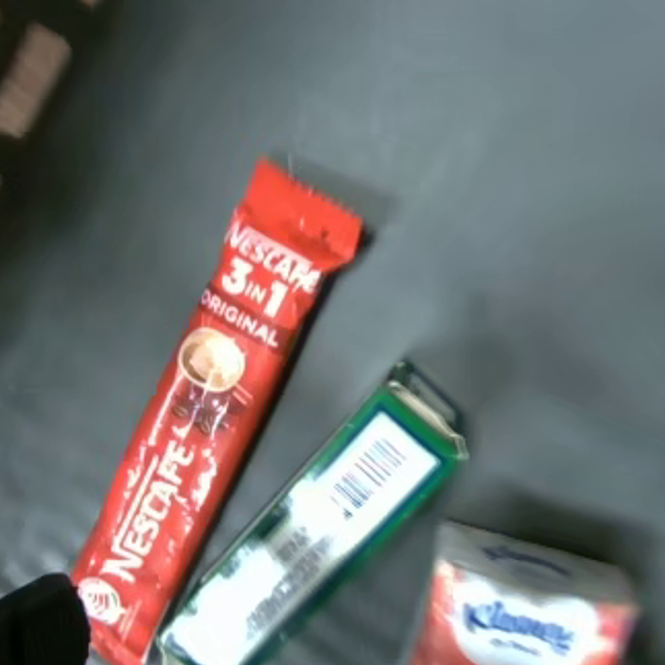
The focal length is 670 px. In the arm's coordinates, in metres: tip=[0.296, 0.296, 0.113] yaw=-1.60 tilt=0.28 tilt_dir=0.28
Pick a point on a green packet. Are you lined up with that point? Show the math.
Green packet: pixel (390, 456)
Going straight down, the gripper lands at: (442, 460)
Error right in the image ≈ -0.013 m
Error up in the image ≈ 0.001 m
Image right, in the arm's axes = (cos(yaw), sin(yaw)) = (cos(-1.60), sin(-1.60)) = (-0.029, -1.000)
Image up, in the arm's axes = (-sin(yaw), cos(yaw)) = (1.000, -0.029)
Move = error right * image right + error up * image up = -0.013 * (-0.029, -1.000) + 0.001 * (1.000, -0.029) = (0.001, 0.013) m
New position = tip + move = (0.296, 0.296) + (0.001, 0.013) = (0.297, 0.309) m
Length of the move = sqrt(0.001^2 + 0.013^2) = 0.013 m
Lined up (within 0.02 m)? 0.013 < 0.02, so yes
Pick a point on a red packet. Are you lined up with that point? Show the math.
Red packet: pixel (293, 233)
Going straight down, the gripper lands at: (442, 460)
Error right in the image ≈ -0.042 m
Error up in the image ≈ 0.054 m
Image right, in the arm's axes = (cos(yaw), sin(yaw)) = (cos(-1.60), sin(-1.60)) = (-0.029, -1.000)
Image up, in the arm's axes = (-sin(yaw), cos(yaw)) = (1.000, -0.029)
Move = error right * image right + error up * image up = -0.042 * (-0.029, -1.000) + 0.054 * (1.000, -0.029) = (0.055, 0.040) m
New position = tip + move = (0.296, 0.296) + (0.055, 0.040) = (0.351, 0.336) m
Length of the move = sqrt(0.055^2 + 0.040^2) = 0.068 m
Lined up (within 0.02 m)? 0.068 >= 0.02, so no
